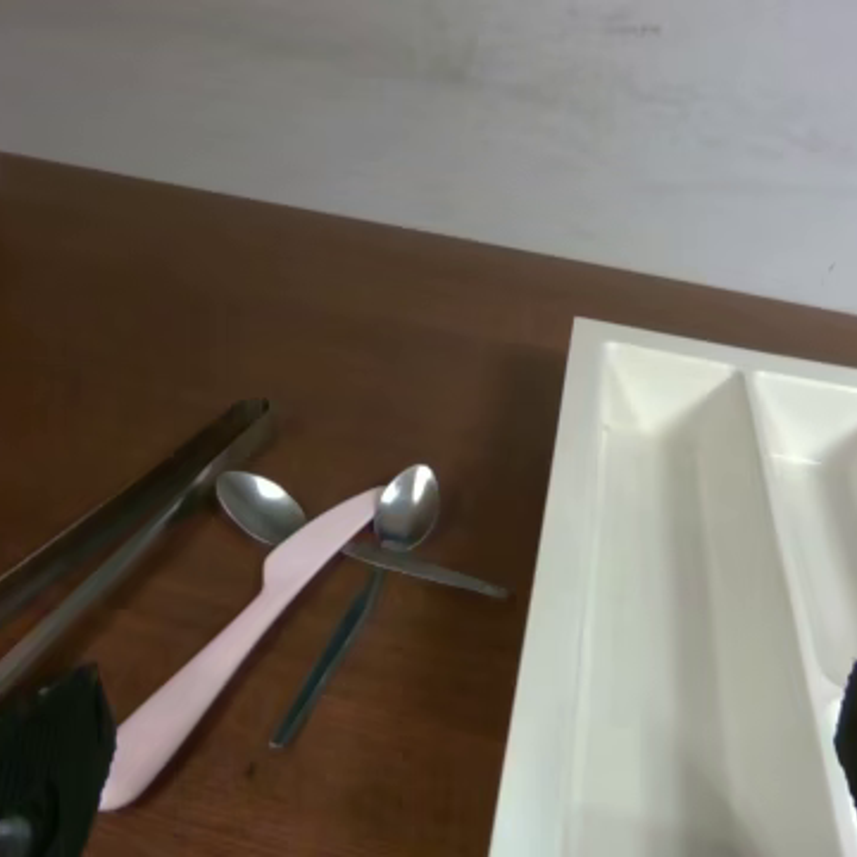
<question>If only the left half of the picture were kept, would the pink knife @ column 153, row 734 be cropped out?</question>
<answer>no</answer>
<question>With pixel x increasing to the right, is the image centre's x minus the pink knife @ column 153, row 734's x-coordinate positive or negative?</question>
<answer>positive</answer>
